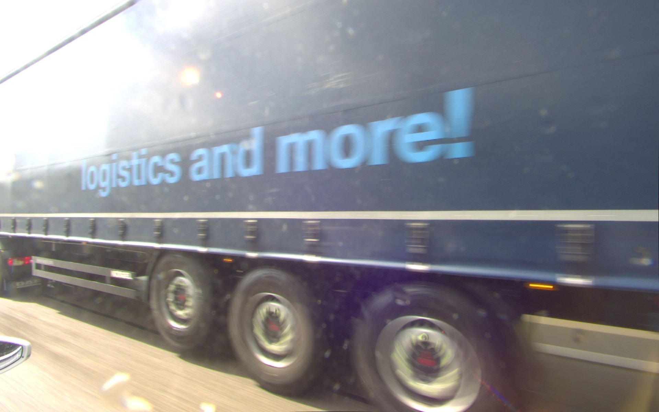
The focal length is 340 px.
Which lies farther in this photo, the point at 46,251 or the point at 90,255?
the point at 46,251

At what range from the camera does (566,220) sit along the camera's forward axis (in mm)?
1650

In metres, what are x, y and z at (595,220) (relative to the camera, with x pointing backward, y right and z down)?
(-1.59, 1.25, 0.04)

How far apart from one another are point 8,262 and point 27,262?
4.05ft

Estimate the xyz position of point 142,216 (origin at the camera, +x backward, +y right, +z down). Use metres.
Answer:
(-3.71, -2.06, 0.04)

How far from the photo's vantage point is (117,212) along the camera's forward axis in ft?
13.3

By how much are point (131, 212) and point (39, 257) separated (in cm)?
381

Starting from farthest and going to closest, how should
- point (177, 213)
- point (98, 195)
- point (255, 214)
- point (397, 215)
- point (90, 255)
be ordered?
point (90, 255), point (98, 195), point (177, 213), point (255, 214), point (397, 215)

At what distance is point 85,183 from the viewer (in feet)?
14.8

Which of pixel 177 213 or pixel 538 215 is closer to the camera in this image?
pixel 538 215

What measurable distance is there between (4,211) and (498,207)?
26.4ft

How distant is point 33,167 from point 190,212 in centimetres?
406

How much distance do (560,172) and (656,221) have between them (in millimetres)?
426

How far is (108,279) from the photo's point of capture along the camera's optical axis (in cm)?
490

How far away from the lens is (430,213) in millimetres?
1977

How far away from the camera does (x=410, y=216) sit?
6.61 ft

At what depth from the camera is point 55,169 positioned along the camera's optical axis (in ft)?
16.5

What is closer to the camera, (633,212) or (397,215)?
(633,212)

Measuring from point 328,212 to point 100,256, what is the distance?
500cm

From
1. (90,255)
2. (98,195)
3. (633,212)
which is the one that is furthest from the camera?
(90,255)

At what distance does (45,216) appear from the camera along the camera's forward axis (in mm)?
5150

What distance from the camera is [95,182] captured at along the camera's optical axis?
14.0 feet

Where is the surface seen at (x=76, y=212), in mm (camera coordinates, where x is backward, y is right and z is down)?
(-4708, -3546, 2)
